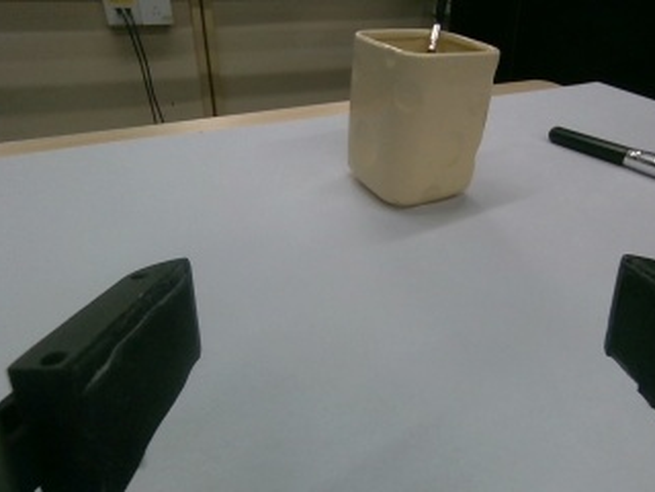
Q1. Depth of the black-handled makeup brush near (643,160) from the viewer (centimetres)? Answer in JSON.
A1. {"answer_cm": 38.5}

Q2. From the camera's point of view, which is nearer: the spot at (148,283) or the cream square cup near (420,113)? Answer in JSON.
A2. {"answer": "spot at (148,283)"}

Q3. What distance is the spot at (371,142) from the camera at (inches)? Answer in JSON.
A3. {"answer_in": 12.3}

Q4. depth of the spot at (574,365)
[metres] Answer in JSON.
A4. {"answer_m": 0.208}

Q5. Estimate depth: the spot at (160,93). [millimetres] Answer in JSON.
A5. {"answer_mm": 1391}

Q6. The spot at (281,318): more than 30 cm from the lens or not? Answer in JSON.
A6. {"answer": false}

